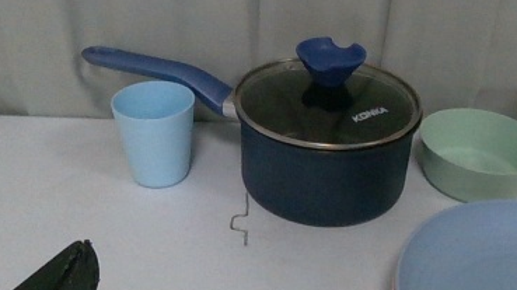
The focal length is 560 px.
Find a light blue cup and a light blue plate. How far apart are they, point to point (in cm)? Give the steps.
Light blue cup: at (143, 130), depth: about 49.8 cm
Light blue plate: at (474, 287), depth: about 42.6 cm
Offset across the image: about 29.3 cm
Depth offset = 49.8 - 42.6 = 7.2 cm
Straight-line distance = sqrt(offset across the image^2 + depth offset^2) = sqrt(29.3^2 + 7.2^2) = 30.2 cm
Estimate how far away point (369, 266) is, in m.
0.457
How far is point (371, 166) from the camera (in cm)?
46.5
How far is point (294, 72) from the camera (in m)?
0.552
